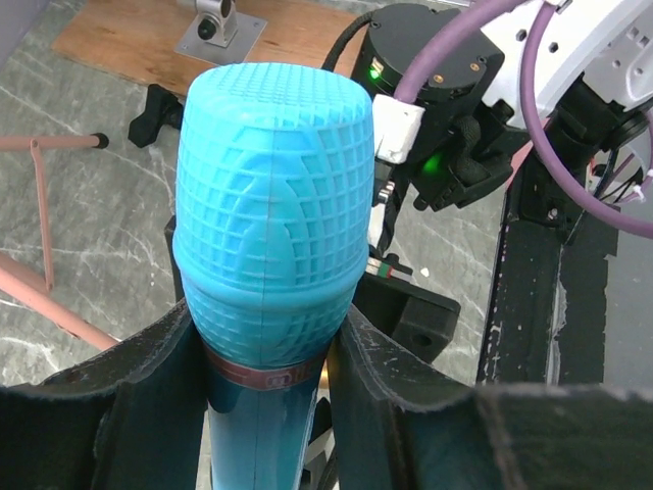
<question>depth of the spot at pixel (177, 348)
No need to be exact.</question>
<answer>9 centimeters</answer>
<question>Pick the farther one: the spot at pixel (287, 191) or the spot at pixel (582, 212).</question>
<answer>The spot at pixel (582, 212)</answer>
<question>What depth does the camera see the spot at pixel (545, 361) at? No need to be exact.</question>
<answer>47 centimeters</answer>
